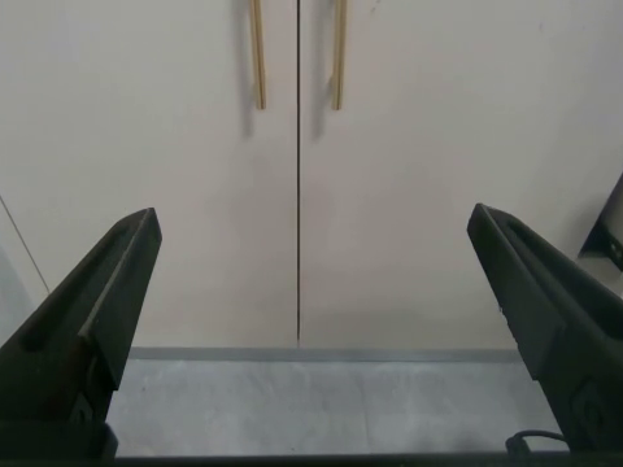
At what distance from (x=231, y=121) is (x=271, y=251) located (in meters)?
0.201

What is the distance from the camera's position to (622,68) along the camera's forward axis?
46.8 cm

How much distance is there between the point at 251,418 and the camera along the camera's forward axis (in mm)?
755

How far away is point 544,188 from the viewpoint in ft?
1.831

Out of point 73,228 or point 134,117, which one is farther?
point 73,228

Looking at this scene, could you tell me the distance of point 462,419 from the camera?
768 millimetres

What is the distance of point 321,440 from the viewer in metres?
0.731

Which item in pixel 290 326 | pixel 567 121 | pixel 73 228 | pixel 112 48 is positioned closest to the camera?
pixel 112 48

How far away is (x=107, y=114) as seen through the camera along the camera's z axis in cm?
47.9

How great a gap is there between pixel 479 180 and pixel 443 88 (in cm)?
13.6

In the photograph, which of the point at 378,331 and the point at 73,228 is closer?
the point at 73,228

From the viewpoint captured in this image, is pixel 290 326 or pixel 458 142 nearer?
pixel 458 142

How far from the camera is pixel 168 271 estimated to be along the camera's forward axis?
0.630m

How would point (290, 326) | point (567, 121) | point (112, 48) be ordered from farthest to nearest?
1. point (290, 326)
2. point (567, 121)
3. point (112, 48)

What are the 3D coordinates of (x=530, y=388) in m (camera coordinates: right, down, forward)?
(0.412, 0.294, 0.817)

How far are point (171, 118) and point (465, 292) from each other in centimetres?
49.7

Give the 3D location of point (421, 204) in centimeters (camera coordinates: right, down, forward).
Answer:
(14.3, -3.8, 56.8)

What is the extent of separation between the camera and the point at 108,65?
1.459 ft

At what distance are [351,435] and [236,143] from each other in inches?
21.33

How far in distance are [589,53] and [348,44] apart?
0.823 ft

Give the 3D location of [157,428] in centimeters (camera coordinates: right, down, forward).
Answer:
(-27.5, 34.9, 73.3)

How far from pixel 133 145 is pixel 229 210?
0.144 metres

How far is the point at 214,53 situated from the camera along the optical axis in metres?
0.442
